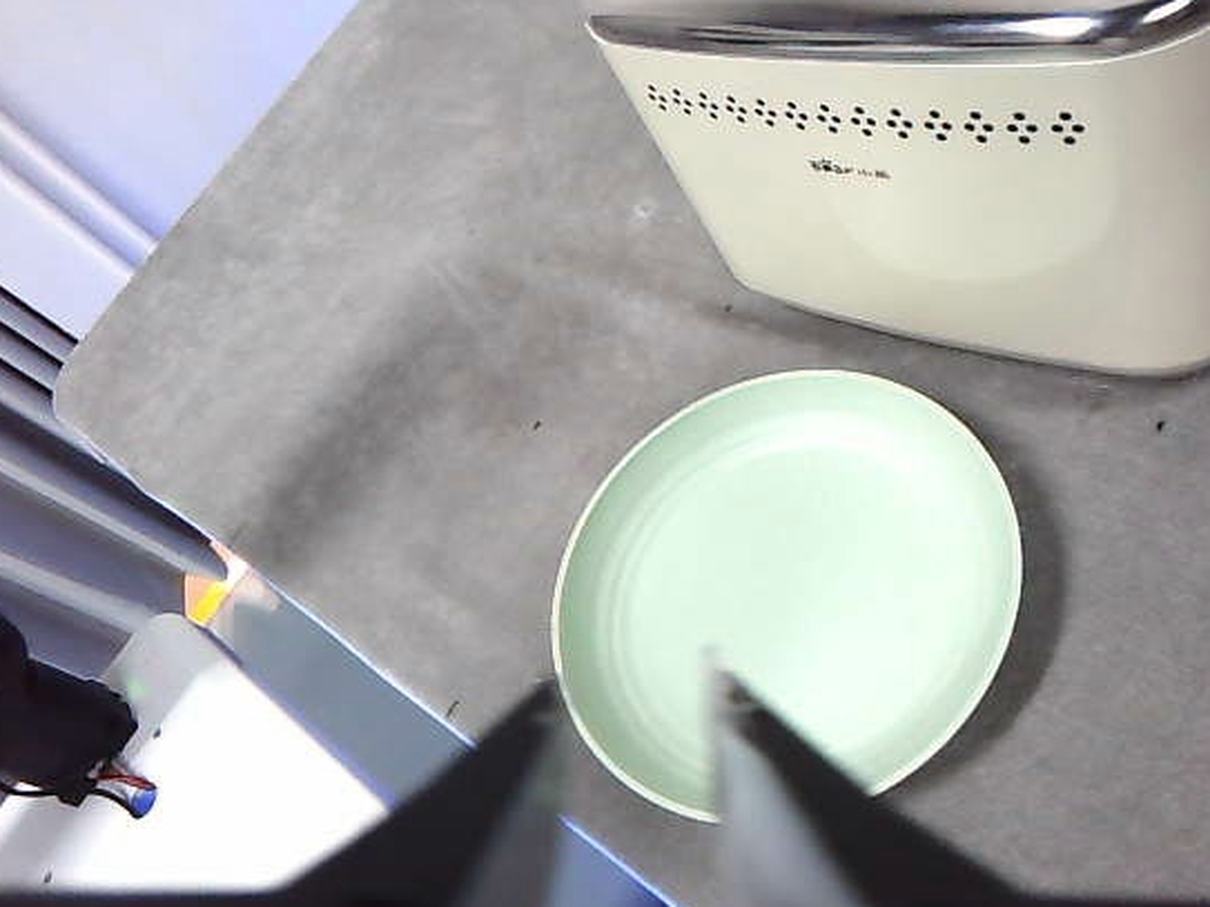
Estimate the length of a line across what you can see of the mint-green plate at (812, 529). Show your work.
True size ≈ 19.2 cm
Edges: (554, 629), (1020, 549)
Size in the image = √((1020 - 554)² + (629 - 549)²) = 473 px
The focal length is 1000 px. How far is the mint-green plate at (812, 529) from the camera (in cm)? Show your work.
Depth = focal length × true size / size in the image = 1000 × 19.2 / 473 = 40.6 cm
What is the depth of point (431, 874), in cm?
8.1
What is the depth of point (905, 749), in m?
0.358
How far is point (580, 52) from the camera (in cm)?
69.0
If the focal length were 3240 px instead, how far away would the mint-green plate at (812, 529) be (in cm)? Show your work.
Depth = focal length × true size / size in the image = 3240 × 19.2 / 473 = 131.5 cm
